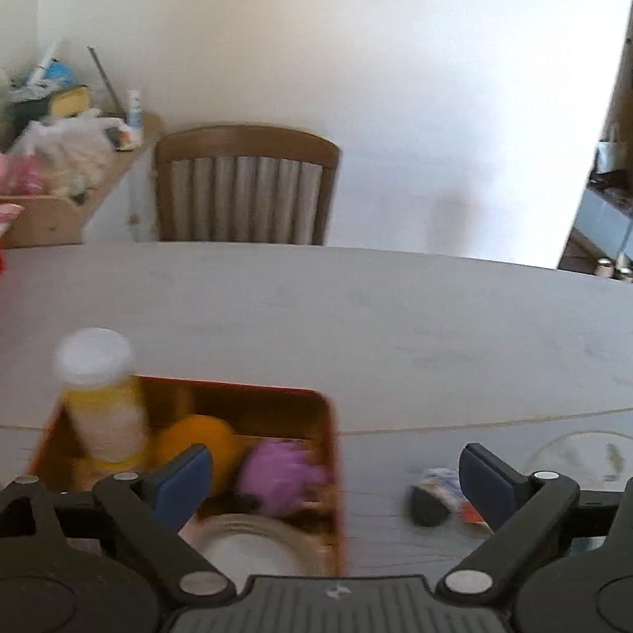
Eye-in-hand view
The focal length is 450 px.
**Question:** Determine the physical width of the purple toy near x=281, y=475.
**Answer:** 51 mm

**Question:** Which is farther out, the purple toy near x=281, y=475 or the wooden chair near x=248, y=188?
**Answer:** the wooden chair

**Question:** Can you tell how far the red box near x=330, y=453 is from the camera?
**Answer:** 267 mm

